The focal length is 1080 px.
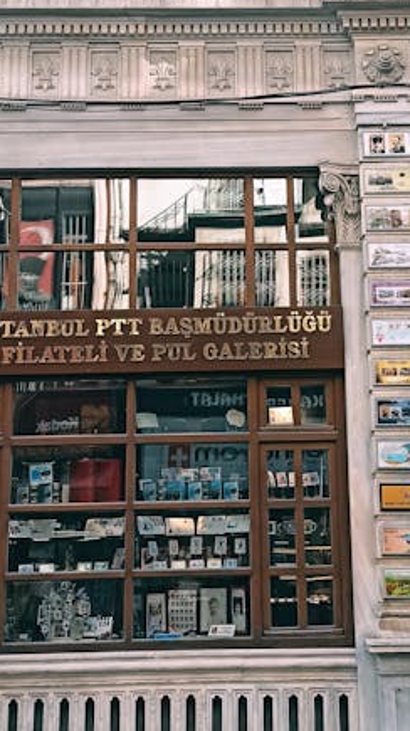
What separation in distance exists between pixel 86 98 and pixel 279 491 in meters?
3.91

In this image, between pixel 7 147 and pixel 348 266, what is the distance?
324 centimetres

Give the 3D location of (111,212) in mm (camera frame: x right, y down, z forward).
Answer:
(-840, -1380, 9720)

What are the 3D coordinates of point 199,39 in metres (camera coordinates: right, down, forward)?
(-0.06, -2.99, 9.75)

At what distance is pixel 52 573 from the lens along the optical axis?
30.6ft

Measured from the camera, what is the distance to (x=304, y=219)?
31.7 feet

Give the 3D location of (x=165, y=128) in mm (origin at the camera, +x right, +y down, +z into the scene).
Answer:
(-358, -2141, 9670)

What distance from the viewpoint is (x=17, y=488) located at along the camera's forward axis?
9441mm

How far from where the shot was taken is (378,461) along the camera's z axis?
9.03 m

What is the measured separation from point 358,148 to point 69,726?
213 inches

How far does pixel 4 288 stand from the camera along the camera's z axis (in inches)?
379

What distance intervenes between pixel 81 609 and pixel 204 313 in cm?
269

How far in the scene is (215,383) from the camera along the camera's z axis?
9.46 m

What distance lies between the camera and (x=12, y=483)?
943 cm

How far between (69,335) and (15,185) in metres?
1.52

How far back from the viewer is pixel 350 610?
9141 mm

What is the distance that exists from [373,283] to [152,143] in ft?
7.75

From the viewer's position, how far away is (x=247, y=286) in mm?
9561
